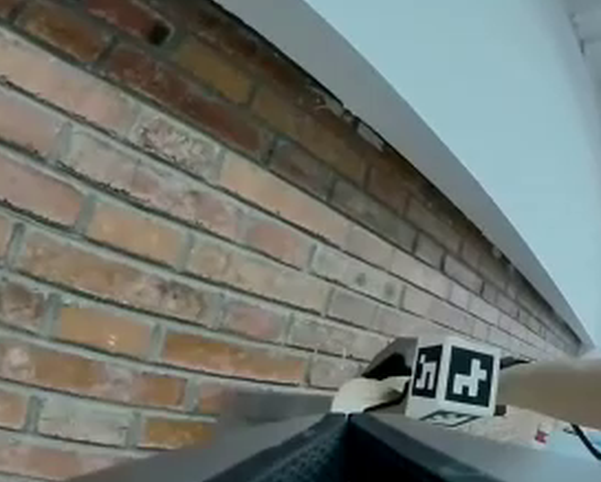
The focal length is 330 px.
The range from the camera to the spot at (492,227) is 71.5 cm.
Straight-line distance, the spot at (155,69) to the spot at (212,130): 10.4 cm.
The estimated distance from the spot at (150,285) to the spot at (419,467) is 37.7 cm.
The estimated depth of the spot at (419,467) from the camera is 6.9 cm.
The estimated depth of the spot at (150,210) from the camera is 38.4 cm.
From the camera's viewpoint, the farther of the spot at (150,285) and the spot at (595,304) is the spot at (595,304).
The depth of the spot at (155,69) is 37.5 cm.
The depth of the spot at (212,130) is 42.2 cm.
